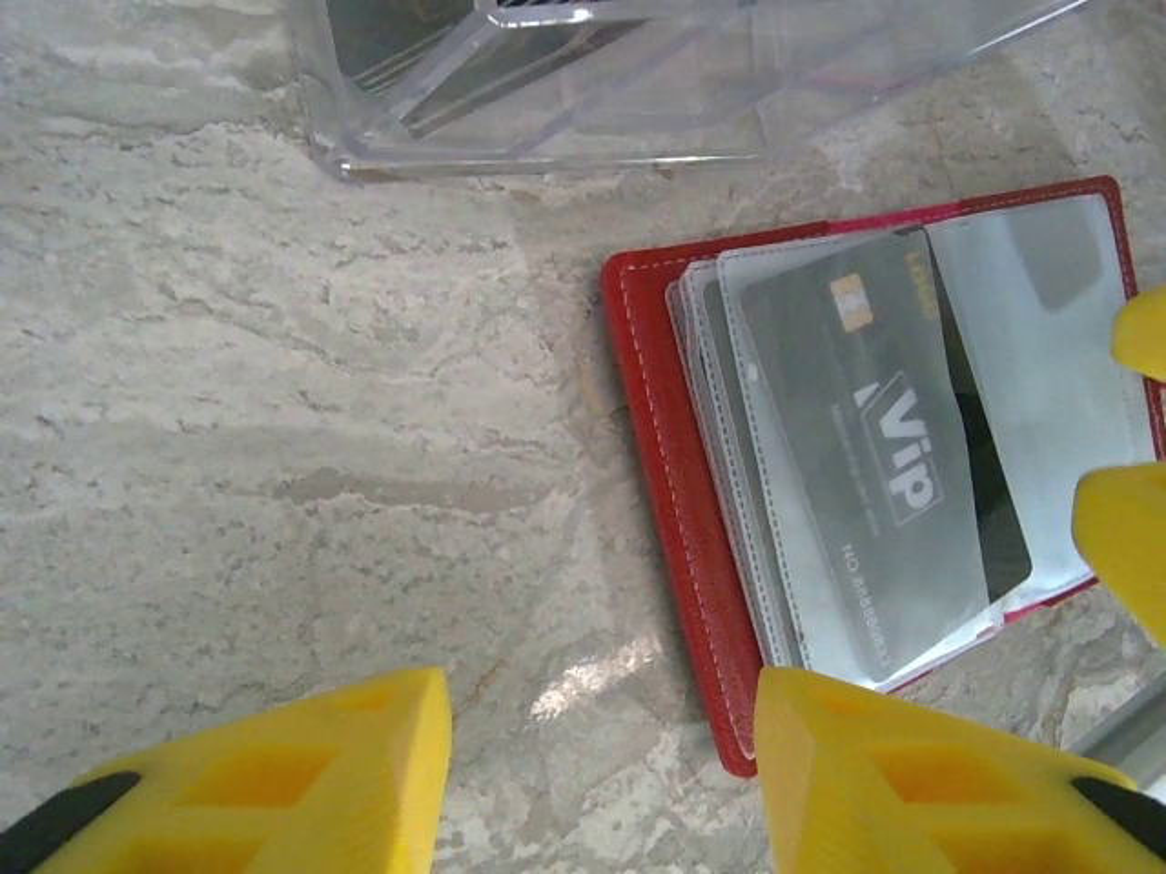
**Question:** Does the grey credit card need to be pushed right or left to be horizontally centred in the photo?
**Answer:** left

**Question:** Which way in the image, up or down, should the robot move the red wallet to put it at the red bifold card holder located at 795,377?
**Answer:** up

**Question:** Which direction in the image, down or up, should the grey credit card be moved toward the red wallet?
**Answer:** down

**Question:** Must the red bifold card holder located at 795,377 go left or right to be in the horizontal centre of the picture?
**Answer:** left

